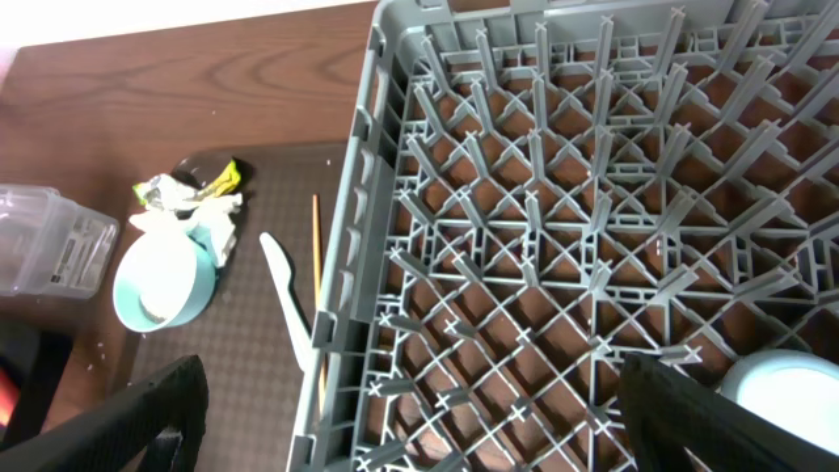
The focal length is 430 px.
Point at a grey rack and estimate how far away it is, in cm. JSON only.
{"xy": [607, 163], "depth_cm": 36.4}
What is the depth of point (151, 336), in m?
0.516
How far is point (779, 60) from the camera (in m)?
0.376
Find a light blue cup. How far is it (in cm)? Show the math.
Position in the image: (164, 255)
Opposite edges: (164, 232), (164, 327)
Span in pixels = 327 - 232 = 95 px
True span ≈ 11.0 cm
Depth = focal length × true span / span in pixels = 430 × 11.0 / 95 = 49.8 cm
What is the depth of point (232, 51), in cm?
62.7
